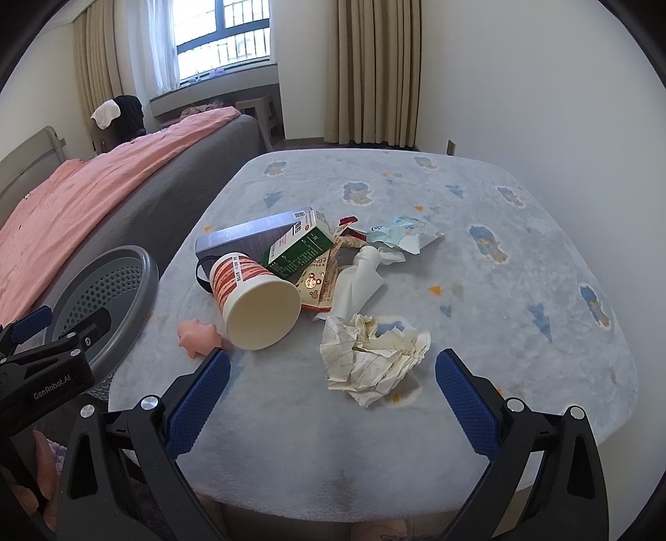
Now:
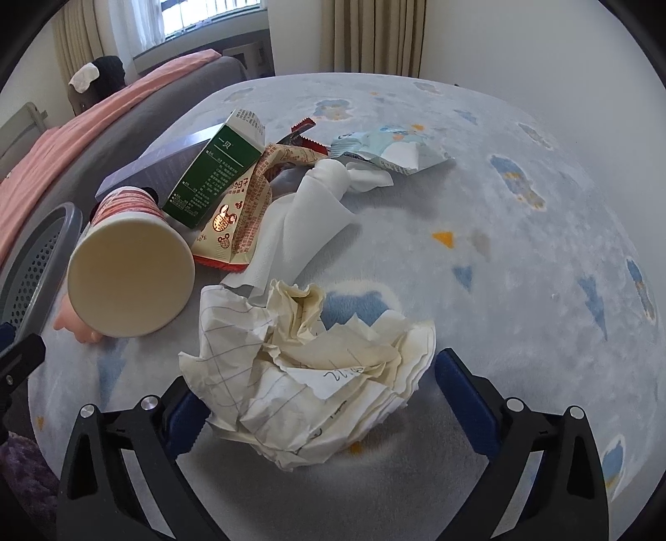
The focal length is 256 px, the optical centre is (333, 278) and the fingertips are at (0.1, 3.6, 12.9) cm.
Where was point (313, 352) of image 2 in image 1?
[377, 344]
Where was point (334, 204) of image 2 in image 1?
[374, 274]
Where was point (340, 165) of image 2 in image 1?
[375, 249]
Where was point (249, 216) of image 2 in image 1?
[326, 279]
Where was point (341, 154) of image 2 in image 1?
[375, 241]
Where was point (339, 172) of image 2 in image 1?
[376, 254]
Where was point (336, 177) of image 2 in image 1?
[374, 257]
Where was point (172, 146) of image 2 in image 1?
[258, 224]
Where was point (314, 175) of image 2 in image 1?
[363, 257]
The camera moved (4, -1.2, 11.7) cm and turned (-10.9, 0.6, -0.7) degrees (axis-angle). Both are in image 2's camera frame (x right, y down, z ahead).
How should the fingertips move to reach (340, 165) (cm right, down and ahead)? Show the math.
In image 1: (375, 249)
Lens distortion: small
Corrected for the turn = (375, 249) rotated by (10.9, -0.6, 0.7) degrees = (375, 199)
Parallax in x = 375 - 340 = 35 px
Pixels from centre = 375 - 333 = 42 px
Depth = (focal length · move right - pixels from centre · move ahead) / parallax = (256 · 4 - 42 · 11.7) / 35 = (1024 - 491.4) / 35 = 532.6 / 35 = 15.2 cm
Right of the camera ≈ 0.4 cm
Down from the camera ≈ -7.2 cm
From the fingertips = (right, down, depth) - fingertips = (0.4, -7.2, 15.2) - (0.1, 3.6, 12.9) = (0.3, -10.8, 2.3) cm
Between the fingers? no
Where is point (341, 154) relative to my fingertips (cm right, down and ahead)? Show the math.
In image 1: (375, 241)
Lens distortion: too large to triangulate
Estimated depth ≈ 15.6 cm
Right of the camera ≈ 0.5 cm
Down from the camera ≈ -8.3 cm
From the fingertips = (right, down, depth) - fingertips = (0.5, -8.3, 15.6) - (0.1, 3.6, 12.9) = (0.4, -11.9, 2.7) cm
Between the fingers? no
